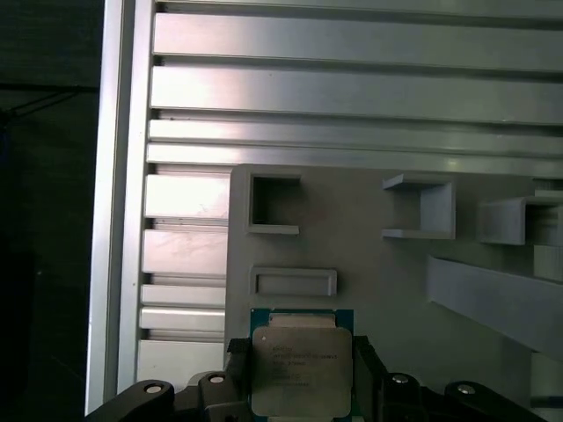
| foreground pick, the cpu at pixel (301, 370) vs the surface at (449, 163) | the cpu at pixel (301, 370) |
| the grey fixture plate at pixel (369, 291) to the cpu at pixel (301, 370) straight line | 11.2 cm |
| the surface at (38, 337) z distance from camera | 107.5 cm |
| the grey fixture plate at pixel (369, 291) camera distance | 24.4 cm |
